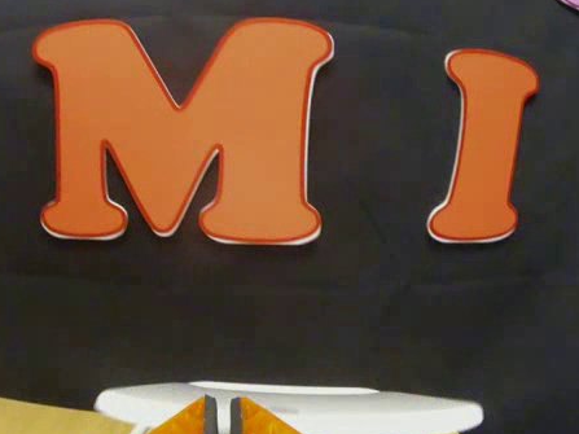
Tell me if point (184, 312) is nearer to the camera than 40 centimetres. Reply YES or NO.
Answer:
NO.
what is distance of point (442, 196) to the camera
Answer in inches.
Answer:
Somewhere near 20.4 inches.
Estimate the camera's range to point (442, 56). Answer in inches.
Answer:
I'd say 18.2 inches.
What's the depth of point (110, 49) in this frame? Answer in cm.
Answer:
Maybe 40.6 centimetres.
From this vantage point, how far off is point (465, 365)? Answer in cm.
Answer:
62.1 centimetres from the camera.
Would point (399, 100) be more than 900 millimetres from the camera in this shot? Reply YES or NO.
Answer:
NO.
